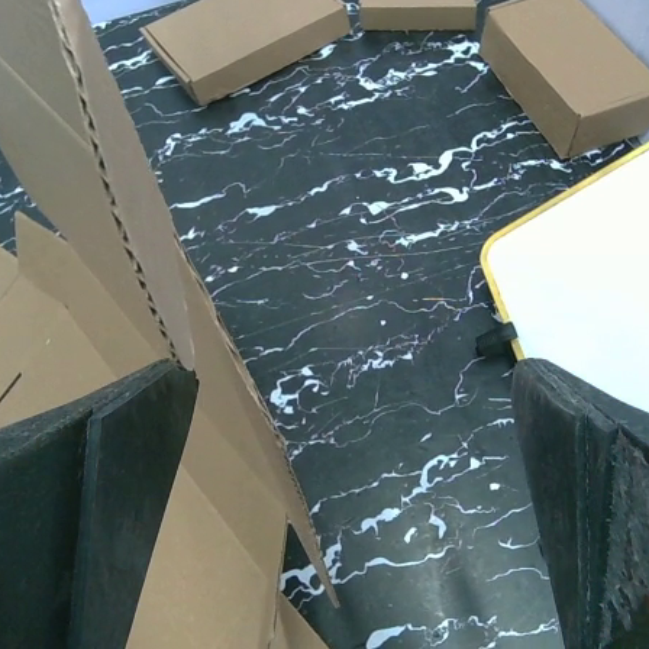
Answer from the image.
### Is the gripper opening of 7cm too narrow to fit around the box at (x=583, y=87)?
yes

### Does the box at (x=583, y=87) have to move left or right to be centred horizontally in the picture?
left

